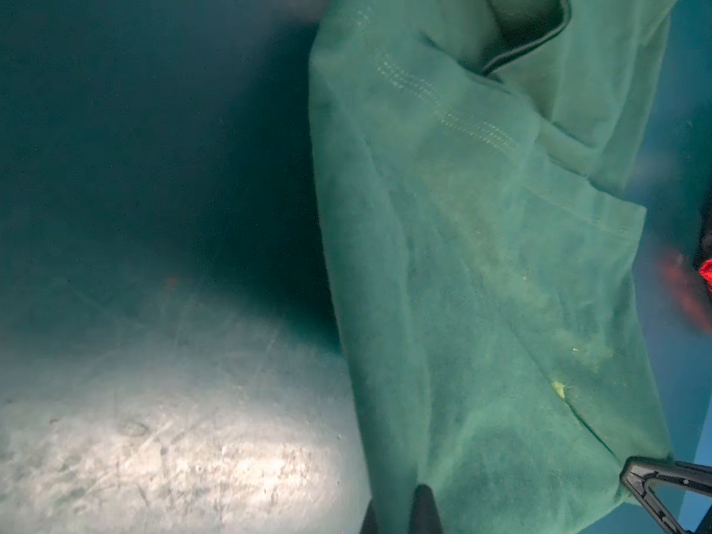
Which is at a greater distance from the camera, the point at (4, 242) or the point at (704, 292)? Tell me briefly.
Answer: The point at (704, 292) is the more distant one.
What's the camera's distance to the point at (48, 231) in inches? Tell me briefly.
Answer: It's roughly 5.2 inches from the lens.
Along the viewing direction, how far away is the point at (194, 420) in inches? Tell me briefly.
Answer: Depth: 6.5 inches.
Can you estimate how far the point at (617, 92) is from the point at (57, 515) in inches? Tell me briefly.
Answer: Just about 13.8 inches.
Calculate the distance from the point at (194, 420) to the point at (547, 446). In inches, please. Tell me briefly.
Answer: Straight line: 7.3 inches.
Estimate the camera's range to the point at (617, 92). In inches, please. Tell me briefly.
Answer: About 9.6 inches from the camera.
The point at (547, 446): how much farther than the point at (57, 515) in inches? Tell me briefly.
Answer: Roughly 2.6 inches.
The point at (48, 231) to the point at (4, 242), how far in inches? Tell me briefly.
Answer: I get 0.4 inches.
